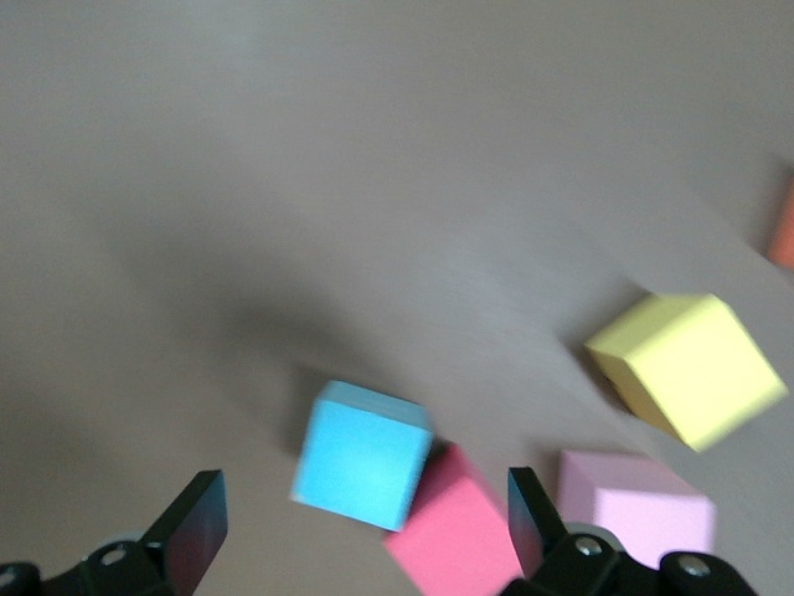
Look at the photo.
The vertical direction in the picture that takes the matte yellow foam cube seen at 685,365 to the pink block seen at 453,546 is down.
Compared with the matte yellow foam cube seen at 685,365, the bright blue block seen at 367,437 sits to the left in the photo.
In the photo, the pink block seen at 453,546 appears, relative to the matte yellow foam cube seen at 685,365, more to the left.
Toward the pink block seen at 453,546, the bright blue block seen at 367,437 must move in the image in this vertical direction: down.
